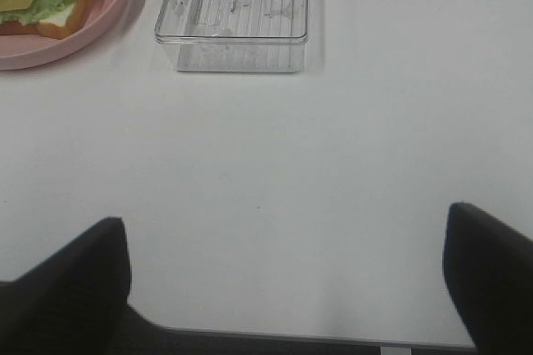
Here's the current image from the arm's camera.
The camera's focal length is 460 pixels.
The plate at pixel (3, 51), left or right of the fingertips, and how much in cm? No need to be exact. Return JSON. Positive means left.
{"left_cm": 26}
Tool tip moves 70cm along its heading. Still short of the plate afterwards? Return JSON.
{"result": false}
